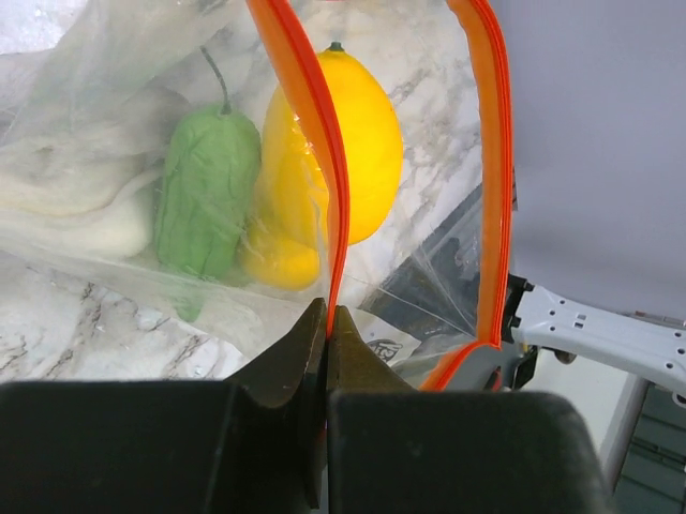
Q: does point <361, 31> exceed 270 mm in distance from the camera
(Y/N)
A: Y
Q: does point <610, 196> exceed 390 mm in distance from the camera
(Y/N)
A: Y
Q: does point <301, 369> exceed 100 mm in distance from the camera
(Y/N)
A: N
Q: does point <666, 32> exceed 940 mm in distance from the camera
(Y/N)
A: N
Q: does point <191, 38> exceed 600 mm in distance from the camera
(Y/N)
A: N
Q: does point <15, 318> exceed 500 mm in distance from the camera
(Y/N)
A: N
